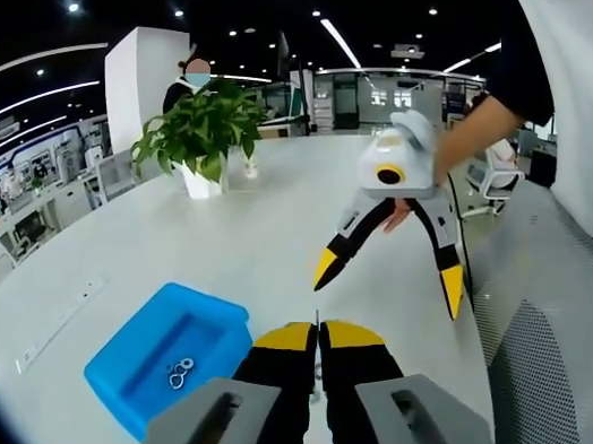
**How far into the scene is pixel 320,402, counting from the camera?
[A] 16.6 cm [B] 7.7 cm [C] 3.6 cm**
A

**What's the camera depth reading for pixel 166,46?
[A] 226.6 cm [B] 328.8 cm [C] 477.0 cm [D] 156.2 cm**
A

**Distance of pixel 288,198 from the lens?
[A] 36.3 cm [B] 60.8 cm**
B

**Give me the range from the camera to pixel 320,63.
[A] 489.3 cm [B] 285.0 cm**
A

